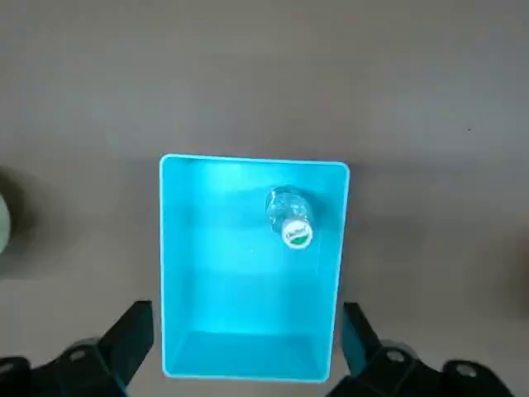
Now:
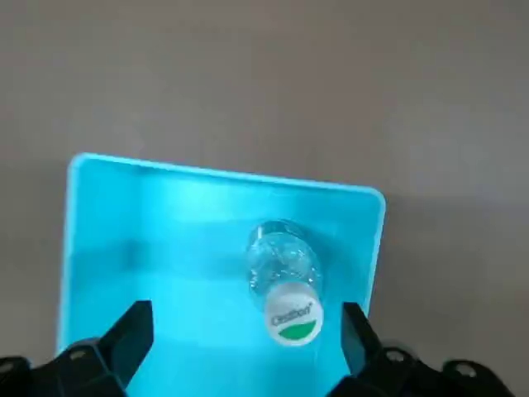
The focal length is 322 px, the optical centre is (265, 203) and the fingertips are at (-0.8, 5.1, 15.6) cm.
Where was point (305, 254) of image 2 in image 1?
[302, 205]
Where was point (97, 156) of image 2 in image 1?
[174, 155]
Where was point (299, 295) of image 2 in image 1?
[299, 222]
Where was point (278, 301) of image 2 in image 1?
[288, 226]
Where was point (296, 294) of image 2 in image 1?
[298, 222]
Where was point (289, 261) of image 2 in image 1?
[294, 209]
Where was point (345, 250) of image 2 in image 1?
[327, 203]
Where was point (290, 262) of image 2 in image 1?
[294, 209]
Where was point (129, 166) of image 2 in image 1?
[189, 159]
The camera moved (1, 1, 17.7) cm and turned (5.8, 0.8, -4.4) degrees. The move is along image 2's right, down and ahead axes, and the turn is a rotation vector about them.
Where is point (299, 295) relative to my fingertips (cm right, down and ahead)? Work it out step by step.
Same point in image 1: (299, 222)
Lens distortion: small
Corrected for the turn = (299, 222) rotated by (-5.8, -0.8, 4.4) degrees = (292, 257)
Shift in y = 257 − 295 = -38 px
Pixels from centre = 257 − 203 = 54 px
Depth = (focal length × move down − pixels from centre × move ahead) ÷ shift = (322 × 1 − 54 × 17.7) ÷ (-38) = (322 − 955.8) ÷ (-38) = -633.8 ÷ (-38) = 16.7 cm
Right of the camera = (x − centre x) × depth ÷ focal length = (299 − 265) × 16.7 ÷ 322 = 1.8 cm
Down from the camera = (y − centre y) × depth ÷ focal length = (295 − 203) × 16.7 ÷ 322 = 4.8 cm
From the fingertips = (right, down, depth) − fingertips = (1.8, 4.8, 16.7) − (-0.8, 5.1, 15.6) = (2.6, -0.3, 1.1) cm
Between the fingers? maybe
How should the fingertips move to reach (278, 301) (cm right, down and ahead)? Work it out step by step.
Same point in image 1: (288, 226)
Lens distortion: small
Corrected for the turn = (288, 226) rotated by (-5.8, -0.8, 4.4) degrees = (281, 261)
Shift in y = 261 − 301 = -40 px
Pixels from centre = 261 − 203 = 58 px
Depth = (focal length × move down − pixels from centre × move ahead) ÷ shift = (322 × 1 − 58 × 17.7) ÷ (-40) = (322 − 1026.6) ÷ (-40) = -704.6 ÷ (-40) = 17.6 cm
Right of the camera = (x − centre x) × depth ÷ focal length = (278 − 265) × 17.6 ÷ 322 = 0.7 cm
Down from the camera = (y − centre y) × depth ÷ focal length = (301 − 203) × 17.6 ÷ 322 = 5.4 cm
From the fingertips = (right, down, depth) − fingertips = (0.7, 5.4, 17.6) − (-0.8, 5.1, 15.6) = (1.5, 0.3, 2.0) cm
Between the fingers? no
